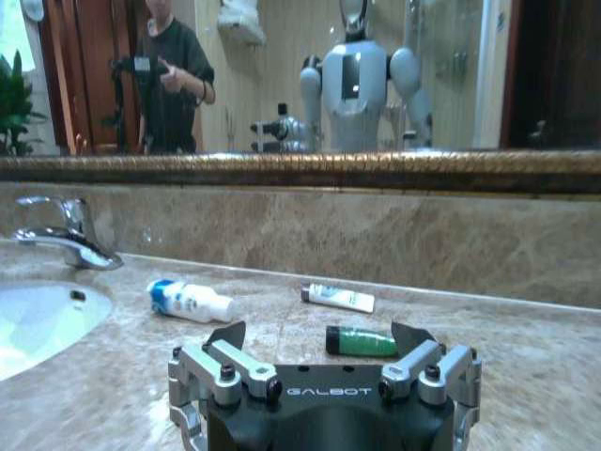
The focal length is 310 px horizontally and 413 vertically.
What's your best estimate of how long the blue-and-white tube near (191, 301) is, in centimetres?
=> Approx. 13.7 cm
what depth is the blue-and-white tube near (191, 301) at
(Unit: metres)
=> Approx. 0.454 m
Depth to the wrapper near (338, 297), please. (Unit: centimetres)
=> Approx. 47.5 cm
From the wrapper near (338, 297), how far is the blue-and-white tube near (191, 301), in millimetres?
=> Approx. 222 mm
